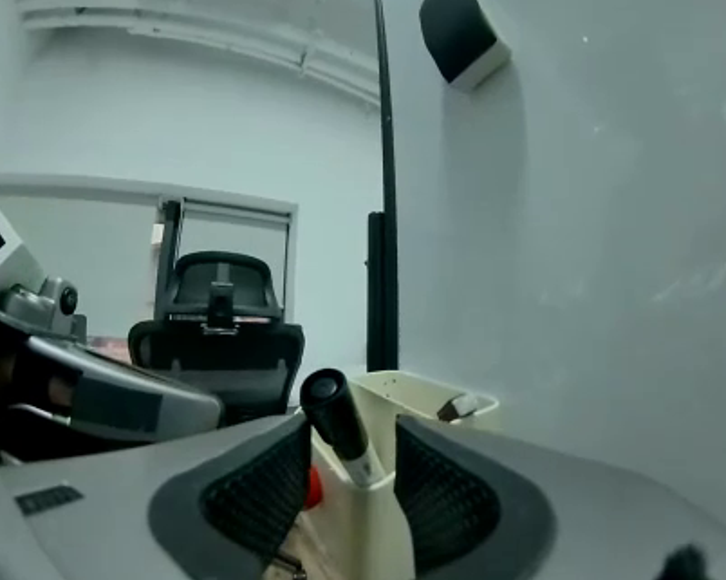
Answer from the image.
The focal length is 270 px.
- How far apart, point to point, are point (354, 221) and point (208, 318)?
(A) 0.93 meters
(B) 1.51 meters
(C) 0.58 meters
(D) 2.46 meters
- (B)
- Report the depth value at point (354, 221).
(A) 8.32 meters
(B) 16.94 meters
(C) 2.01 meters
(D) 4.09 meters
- (C)
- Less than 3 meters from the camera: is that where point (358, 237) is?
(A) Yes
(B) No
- (A)
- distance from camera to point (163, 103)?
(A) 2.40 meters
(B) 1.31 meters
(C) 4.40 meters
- (B)
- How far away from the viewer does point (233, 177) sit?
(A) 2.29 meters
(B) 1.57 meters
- (B)
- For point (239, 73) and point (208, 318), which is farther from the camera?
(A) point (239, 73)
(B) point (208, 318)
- (A)
